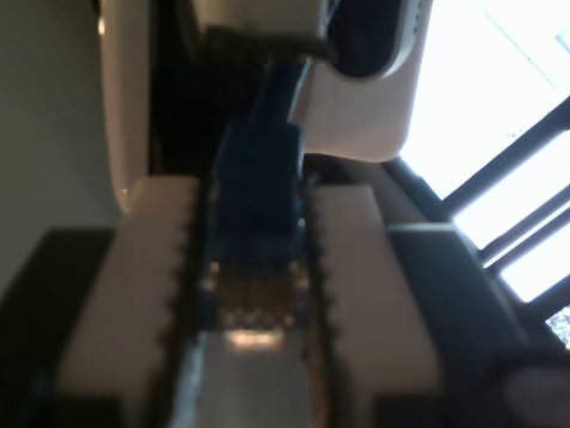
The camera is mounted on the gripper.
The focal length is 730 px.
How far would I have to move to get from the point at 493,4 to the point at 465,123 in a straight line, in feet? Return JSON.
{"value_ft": 1.4}
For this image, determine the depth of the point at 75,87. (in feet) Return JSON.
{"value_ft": 7.7}
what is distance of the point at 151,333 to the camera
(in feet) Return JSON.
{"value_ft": 0.3}
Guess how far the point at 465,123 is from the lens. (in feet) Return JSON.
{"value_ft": 8.5}
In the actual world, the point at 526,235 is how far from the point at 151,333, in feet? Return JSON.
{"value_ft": 8.3}
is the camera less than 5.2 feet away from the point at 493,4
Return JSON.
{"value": false}
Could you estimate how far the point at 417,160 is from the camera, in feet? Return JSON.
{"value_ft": 8.8}
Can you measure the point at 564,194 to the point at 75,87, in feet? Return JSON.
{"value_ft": 5.3}
